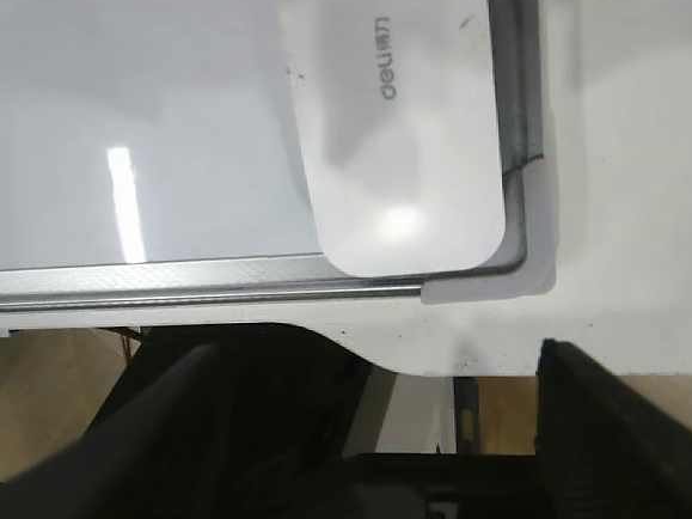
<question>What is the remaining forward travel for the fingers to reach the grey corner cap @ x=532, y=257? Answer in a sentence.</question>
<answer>The remaining forward travel before the fingers are even with the grey corner cap @ x=532, y=257 is 0.09 meters.</answer>
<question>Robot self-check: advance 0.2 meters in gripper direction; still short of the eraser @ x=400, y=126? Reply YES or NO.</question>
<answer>NO</answer>
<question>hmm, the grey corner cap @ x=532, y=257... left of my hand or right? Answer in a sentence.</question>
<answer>In this image, the grey corner cap @ x=532, y=257 sits on the gripper's right.</answer>
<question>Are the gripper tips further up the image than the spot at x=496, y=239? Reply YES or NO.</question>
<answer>NO.</answer>
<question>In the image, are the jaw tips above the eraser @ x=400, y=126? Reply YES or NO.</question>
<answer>NO.</answer>
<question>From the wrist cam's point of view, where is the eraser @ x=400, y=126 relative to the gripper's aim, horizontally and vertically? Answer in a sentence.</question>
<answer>Before approaching the eraser @ x=400, y=126, the arm must first move 0.01 meters to the right and 0.04 meters up.</answer>
